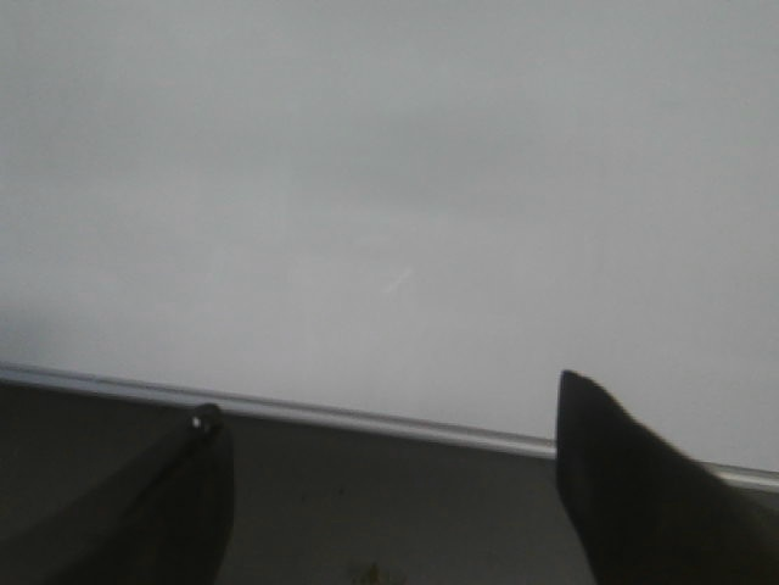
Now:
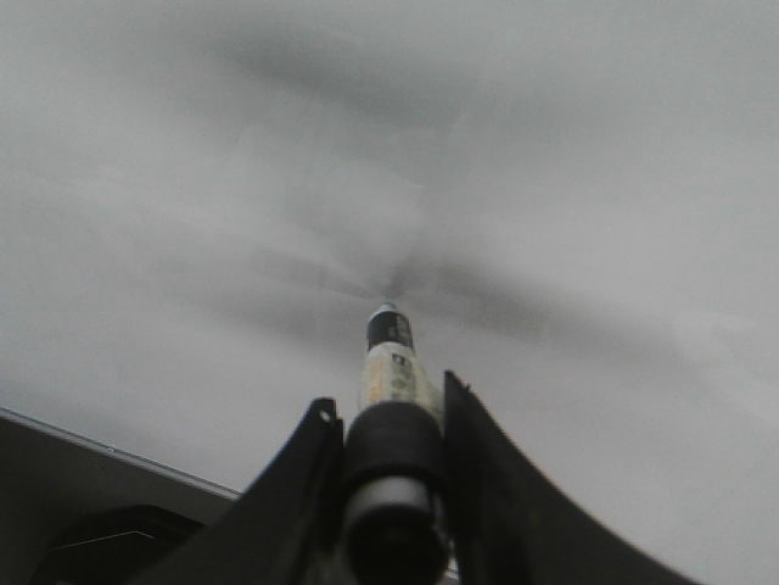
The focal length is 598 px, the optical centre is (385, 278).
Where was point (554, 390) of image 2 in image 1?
[439, 19]
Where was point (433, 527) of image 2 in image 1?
on the gripper
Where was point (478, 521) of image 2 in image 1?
on the gripper
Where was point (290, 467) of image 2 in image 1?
on the gripper
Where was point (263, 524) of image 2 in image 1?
on the gripper
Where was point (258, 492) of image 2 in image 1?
on the gripper
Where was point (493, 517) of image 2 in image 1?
on the gripper
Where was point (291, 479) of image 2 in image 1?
on the gripper
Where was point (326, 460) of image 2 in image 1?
on the gripper
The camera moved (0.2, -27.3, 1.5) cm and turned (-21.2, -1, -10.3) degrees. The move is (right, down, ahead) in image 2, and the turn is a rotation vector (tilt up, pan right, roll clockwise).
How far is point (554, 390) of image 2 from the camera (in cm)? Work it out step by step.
Same point in image 1: (439, 19)
Lens distortion: small
Without the rotation = (439, 19) rotated by (21.2, 1, 10.3) degrees = (549, -291)
Shift in y = -291 - 390 = -681 px
Pixels from centre = -291 - 278 = -569 px
Depth = (focal length * move down - pixels from centre * move ahead) / shift = (598 * (-27.3) - (-569) * 1.5) / (-681) = (-16325.4 - (-853.5)) / (-681) = -15471.9 / (-681) = 22.7 cm
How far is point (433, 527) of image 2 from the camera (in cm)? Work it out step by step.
Same point in image 1: it moves with the camera, so can't triangulate
Estimated depth ≈ 7.2 cm
